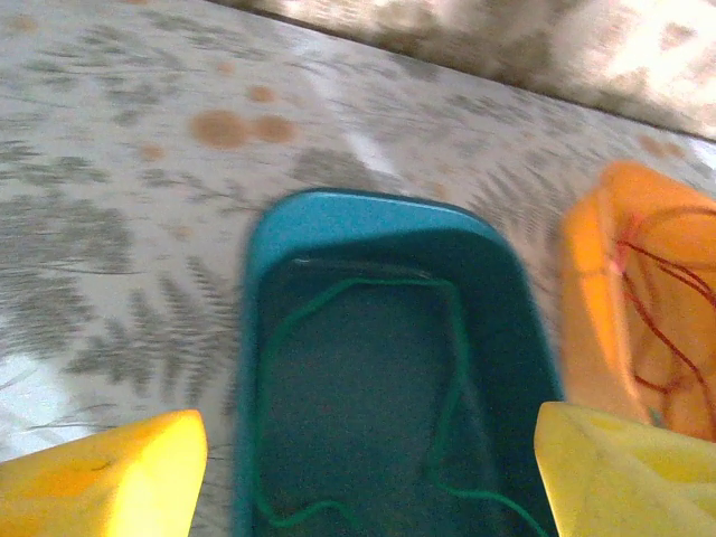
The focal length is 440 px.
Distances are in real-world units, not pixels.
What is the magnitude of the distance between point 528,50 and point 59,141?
1.463 ft

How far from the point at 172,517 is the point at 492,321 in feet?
0.734

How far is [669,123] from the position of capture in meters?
0.566

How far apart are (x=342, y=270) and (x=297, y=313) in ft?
0.144

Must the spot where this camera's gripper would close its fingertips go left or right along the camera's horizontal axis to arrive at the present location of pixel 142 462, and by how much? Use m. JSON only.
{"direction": "left", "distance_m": 0.038}

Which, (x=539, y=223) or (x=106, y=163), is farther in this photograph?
(x=539, y=223)

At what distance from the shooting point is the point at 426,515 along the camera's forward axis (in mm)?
232

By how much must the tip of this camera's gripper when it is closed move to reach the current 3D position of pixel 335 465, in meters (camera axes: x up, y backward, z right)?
(-0.070, -0.136, -0.016)

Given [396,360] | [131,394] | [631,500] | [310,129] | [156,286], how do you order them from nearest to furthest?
[631,500], [131,394], [156,286], [396,360], [310,129]

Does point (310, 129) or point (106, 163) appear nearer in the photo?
point (106, 163)

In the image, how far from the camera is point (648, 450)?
70 millimetres

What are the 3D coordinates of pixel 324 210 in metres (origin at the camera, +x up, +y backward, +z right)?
(0.033, -0.244, -0.021)

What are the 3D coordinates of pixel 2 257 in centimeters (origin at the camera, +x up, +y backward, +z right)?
(0.6, -23.0, -19.2)

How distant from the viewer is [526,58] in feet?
1.554

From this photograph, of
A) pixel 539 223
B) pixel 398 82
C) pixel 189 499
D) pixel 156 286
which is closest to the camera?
pixel 189 499

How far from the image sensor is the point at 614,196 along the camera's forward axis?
375mm

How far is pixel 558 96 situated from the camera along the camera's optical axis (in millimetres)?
519

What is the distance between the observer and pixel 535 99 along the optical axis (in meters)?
0.487

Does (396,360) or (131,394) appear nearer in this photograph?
(131,394)

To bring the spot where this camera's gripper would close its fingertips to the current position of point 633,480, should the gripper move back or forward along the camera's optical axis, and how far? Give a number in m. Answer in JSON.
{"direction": "back", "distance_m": 0.032}

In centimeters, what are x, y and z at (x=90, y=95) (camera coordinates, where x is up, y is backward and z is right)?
(12.0, -29.9, -18.8)

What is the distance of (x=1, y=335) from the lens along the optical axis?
213 mm

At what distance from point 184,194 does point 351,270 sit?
0.396 feet

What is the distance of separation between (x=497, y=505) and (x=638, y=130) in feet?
1.620

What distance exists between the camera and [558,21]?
1.442ft

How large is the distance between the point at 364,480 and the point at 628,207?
33.0 centimetres

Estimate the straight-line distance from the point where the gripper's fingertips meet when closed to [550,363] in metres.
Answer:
0.167
